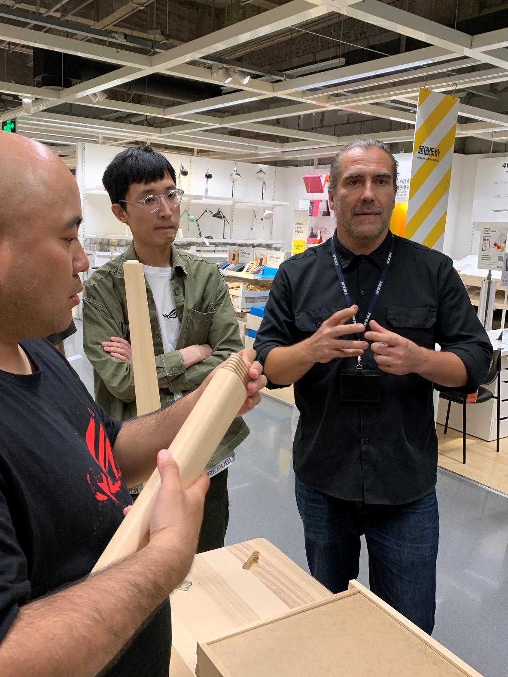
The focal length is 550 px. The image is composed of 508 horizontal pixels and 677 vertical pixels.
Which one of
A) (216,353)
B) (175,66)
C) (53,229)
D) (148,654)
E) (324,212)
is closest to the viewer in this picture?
(53,229)

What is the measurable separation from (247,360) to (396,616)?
0.56m

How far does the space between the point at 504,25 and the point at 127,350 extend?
4.25 m

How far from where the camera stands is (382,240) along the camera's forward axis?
5.70 feet

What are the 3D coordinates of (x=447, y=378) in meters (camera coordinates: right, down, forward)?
(0.55, 0.11, 1.57)

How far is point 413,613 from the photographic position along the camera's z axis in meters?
1.63

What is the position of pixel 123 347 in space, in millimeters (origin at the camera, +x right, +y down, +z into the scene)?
(-426, 28, 1762)

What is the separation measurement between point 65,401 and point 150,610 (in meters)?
0.37

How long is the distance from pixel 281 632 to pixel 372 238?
1124mm

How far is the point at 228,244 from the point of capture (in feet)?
38.9

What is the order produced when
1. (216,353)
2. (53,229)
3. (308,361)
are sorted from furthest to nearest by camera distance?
(216,353) > (308,361) > (53,229)

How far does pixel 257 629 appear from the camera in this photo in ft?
3.30

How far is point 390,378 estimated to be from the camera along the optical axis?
1.63 metres

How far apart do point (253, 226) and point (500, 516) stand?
32.7ft

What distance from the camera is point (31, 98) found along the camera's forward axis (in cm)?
656

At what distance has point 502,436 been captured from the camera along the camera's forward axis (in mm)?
5121

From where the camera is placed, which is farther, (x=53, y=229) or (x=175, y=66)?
(x=175, y=66)

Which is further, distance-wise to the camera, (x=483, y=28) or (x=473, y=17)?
(x=473, y=17)

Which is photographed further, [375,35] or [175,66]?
[375,35]

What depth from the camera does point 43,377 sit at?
2.77 ft

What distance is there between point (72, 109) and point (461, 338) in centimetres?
972

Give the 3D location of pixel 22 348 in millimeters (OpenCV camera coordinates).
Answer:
(-377, 17, 873)

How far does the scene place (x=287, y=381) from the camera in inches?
64.2
